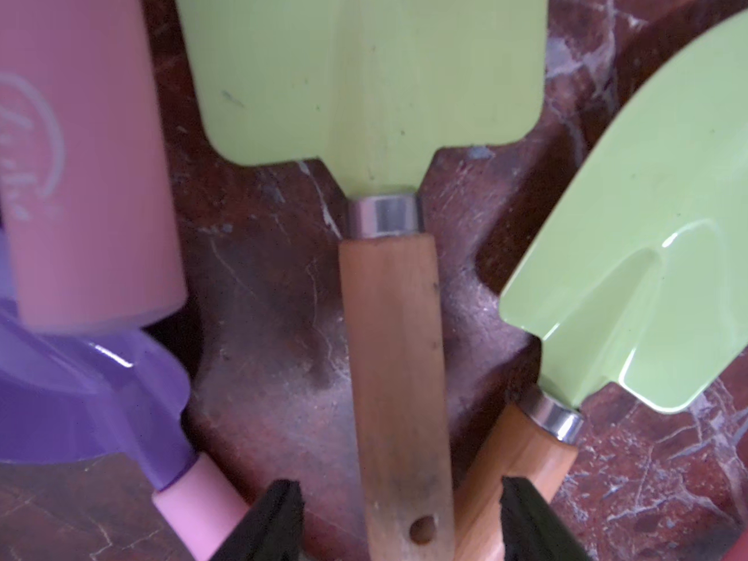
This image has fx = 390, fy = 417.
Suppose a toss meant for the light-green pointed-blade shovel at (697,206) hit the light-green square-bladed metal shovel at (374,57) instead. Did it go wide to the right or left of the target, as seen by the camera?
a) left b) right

a) left

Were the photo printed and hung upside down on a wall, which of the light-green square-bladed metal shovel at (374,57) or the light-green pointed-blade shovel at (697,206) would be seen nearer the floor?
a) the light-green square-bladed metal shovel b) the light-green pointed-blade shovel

a) the light-green square-bladed metal shovel

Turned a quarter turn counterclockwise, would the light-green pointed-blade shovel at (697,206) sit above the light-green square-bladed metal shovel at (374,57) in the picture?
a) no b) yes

b) yes

